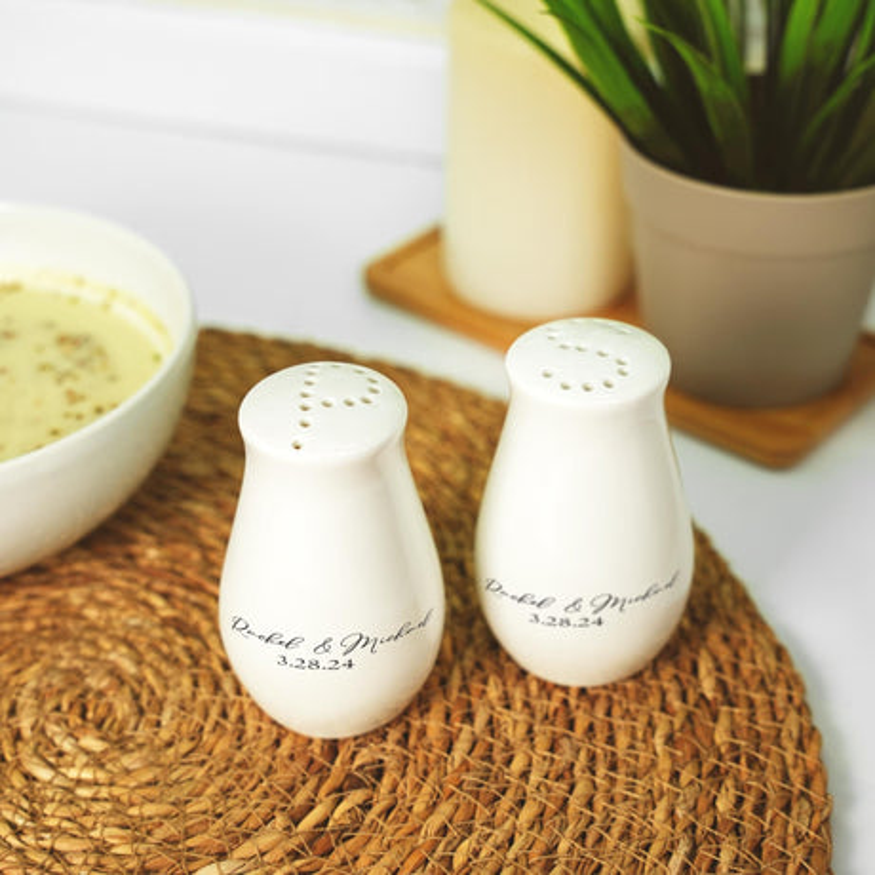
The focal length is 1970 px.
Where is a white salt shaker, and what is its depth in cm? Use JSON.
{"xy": [330, 556], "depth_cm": 42.6}
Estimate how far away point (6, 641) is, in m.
0.50
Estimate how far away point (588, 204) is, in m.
0.60
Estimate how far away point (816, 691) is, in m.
0.50
